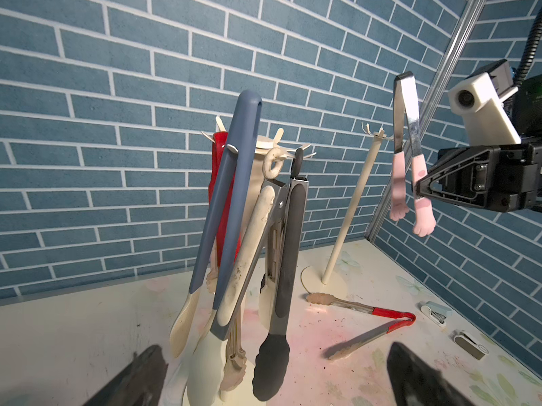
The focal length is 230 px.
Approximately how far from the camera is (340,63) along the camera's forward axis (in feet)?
1.892

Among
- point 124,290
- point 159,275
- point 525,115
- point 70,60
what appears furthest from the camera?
point 159,275

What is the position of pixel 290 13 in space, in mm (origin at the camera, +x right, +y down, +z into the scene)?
(39, -353, 477)

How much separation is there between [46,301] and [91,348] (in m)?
0.156

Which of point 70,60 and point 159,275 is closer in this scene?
point 70,60

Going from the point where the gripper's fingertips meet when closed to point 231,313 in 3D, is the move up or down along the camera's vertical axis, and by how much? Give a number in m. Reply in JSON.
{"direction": "down", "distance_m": 0.034}

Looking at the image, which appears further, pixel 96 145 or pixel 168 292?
pixel 168 292

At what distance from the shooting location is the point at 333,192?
784 millimetres

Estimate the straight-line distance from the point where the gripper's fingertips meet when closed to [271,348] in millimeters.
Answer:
143

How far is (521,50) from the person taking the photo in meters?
0.602

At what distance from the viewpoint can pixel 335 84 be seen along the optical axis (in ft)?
1.958

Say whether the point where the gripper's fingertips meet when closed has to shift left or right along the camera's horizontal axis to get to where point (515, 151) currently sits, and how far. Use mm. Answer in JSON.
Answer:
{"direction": "right", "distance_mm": 244}

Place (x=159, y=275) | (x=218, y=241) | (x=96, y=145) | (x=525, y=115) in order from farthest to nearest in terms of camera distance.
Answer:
(x=159, y=275)
(x=96, y=145)
(x=525, y=115)
(x=218, y=241)

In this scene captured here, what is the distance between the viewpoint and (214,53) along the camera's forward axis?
1.482 ft

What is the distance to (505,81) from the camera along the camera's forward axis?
228mm

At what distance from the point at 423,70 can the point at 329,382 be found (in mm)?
848

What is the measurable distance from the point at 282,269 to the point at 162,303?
41.5 centimetres

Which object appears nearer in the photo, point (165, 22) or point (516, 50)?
point (165, 22)

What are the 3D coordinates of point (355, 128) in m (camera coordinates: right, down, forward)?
(0.258, -0.208, 0.697)

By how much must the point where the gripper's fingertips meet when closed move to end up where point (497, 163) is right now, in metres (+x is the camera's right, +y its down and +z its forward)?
(0.235, -0.094, 0.143)

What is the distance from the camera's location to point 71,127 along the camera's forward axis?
1.336 feet

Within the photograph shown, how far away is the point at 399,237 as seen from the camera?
890 mm

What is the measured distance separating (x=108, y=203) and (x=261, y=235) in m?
0.450

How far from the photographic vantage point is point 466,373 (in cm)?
49.8

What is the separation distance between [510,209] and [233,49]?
0.488 m

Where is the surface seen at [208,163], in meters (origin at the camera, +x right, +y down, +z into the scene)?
(-0.146, -0.083, 0.543)

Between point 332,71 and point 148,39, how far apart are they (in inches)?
15.74
